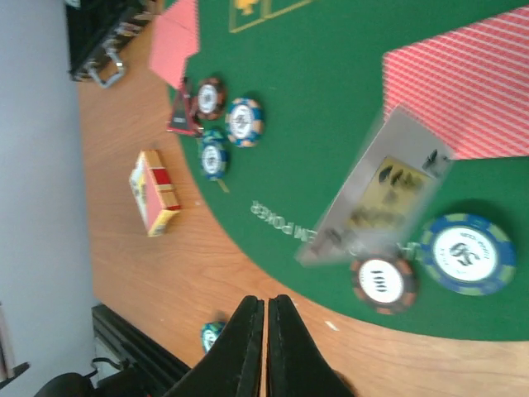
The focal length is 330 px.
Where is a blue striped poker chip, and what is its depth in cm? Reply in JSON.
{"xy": [467, 254], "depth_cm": 15.5}
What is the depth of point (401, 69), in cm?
18.0
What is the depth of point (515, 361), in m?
0.153
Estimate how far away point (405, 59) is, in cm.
17.7
